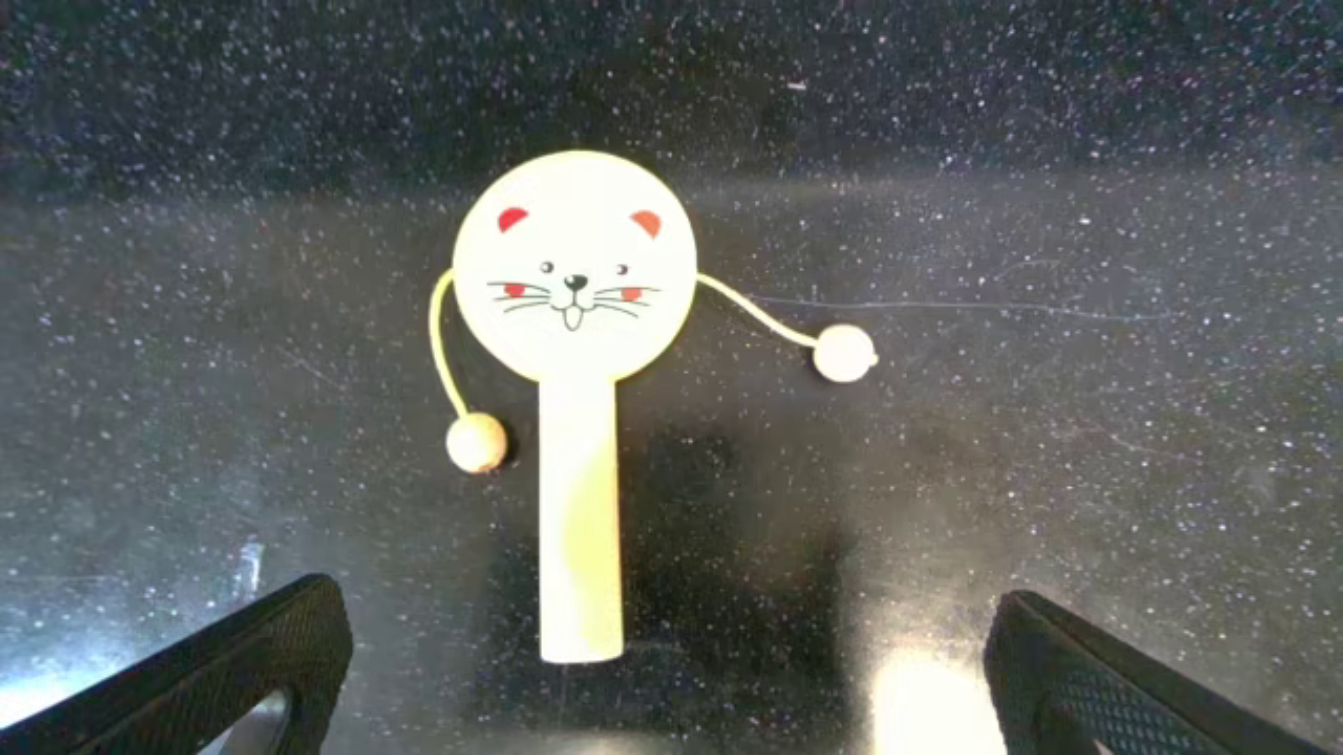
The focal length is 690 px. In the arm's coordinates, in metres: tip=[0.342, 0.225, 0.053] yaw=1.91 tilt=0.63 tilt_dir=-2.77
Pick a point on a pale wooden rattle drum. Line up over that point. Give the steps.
Pale wooden rattle drum: pixel (578, 284)
Going straight down, the gripper lands at: (675, 559)
Offset right in the picture ≈ -0.020 m
Offset up in the picture ≈ 0.054 m
Picture right, in the arm's axes = (cos(yaw), sin(yaw)) = (cos(1.91), sin(1.91)) = (-0.333, 0.943)
Picture up, in the arm's axes = (-sin(yaw), cos(yaw)) = (-0.943, -0.333)
Move = offset right * picture right + offset up * picture up = -0.020 * (-0.333, 0.943) + 0.054 * (-0.943, -0.333) = (-0.044, -0.037) m
New position = tip + move = (0.342, 0.225) + (-0.044, -0.037) = (0.298, 0.188) m
Length of the move = sqrt((-0.044)^2 + (-0.037)^2) = 0.057 m
Lined up before moving (within 0.02 m)? 0.057 >= 0.02, so no
